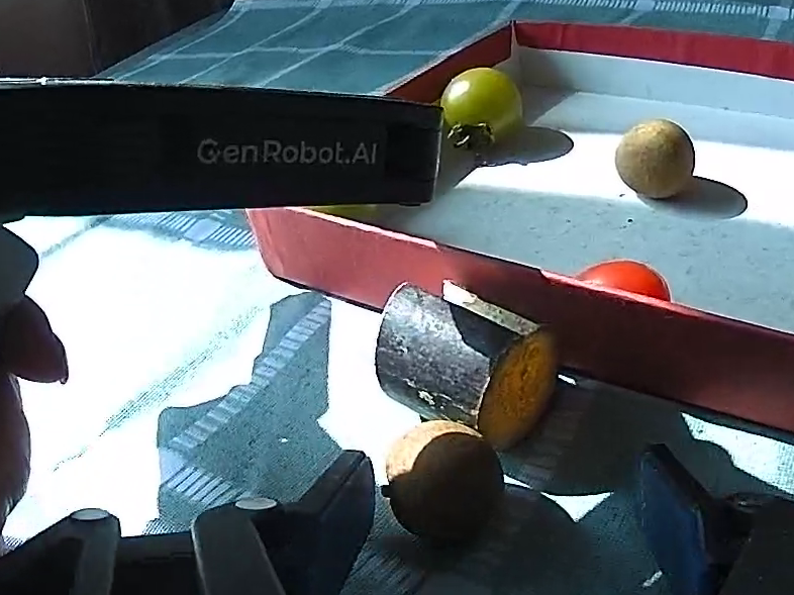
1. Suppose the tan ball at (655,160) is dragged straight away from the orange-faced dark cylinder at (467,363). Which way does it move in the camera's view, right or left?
right
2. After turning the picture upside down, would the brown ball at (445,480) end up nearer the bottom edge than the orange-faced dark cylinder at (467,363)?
no
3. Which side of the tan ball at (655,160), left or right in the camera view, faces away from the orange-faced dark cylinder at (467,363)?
right
